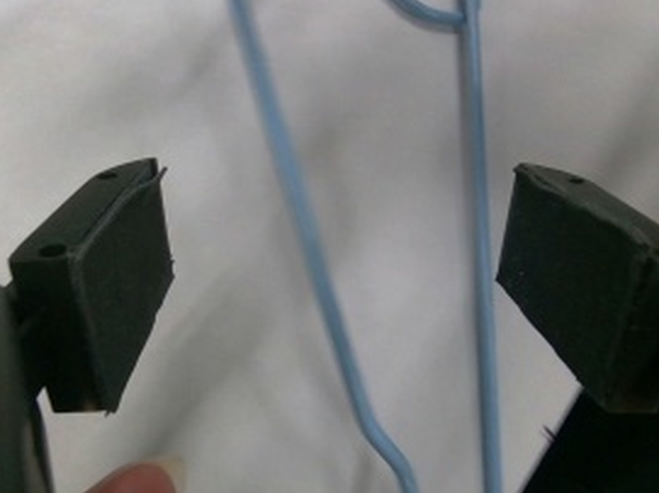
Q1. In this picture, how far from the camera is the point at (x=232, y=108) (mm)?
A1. 164mm.

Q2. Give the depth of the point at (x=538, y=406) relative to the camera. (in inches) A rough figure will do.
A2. The point at (x=538, y=406) sits about 6in away.

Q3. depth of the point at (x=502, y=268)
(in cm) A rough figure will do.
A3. Its depth is about 12cm.

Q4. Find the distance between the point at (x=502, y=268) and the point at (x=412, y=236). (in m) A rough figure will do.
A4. About 0.05m.

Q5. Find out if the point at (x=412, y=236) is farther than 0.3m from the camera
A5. No.

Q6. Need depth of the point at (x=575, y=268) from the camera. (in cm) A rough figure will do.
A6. Maybe 9cm.

